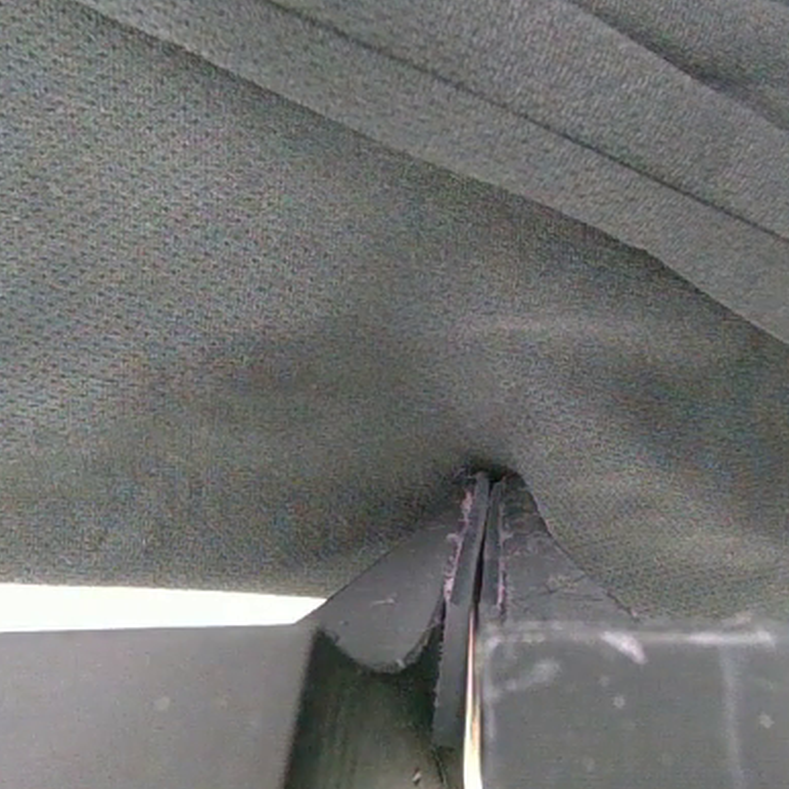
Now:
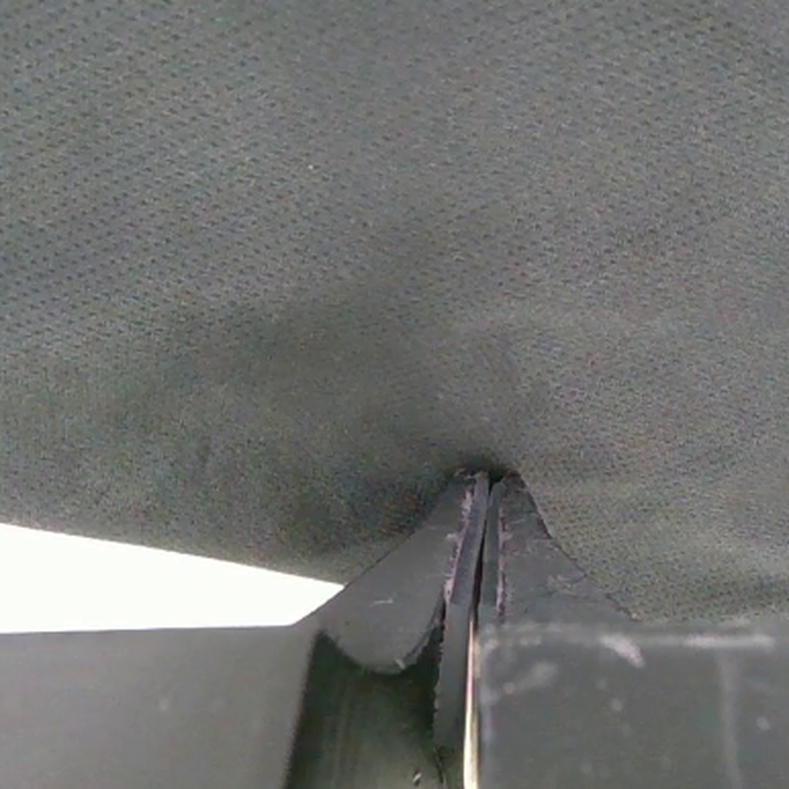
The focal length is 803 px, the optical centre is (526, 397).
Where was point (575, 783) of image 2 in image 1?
on the gripper
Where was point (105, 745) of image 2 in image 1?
on the gripper
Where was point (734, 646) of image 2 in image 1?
on the gripper
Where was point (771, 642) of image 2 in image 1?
on the gripper
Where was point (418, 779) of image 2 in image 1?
on the gripper
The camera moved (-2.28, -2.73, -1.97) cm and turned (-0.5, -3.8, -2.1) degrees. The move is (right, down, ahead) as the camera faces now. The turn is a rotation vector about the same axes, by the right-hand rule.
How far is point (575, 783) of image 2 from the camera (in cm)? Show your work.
In image 1: it moves with the camera, so can't triangulate
Depth by eye ≈ 3.0 cm
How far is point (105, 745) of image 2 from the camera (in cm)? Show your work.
In image 1: it moves with the camera, so can't triangulate
Depth by eye ≈ 3.1 cm
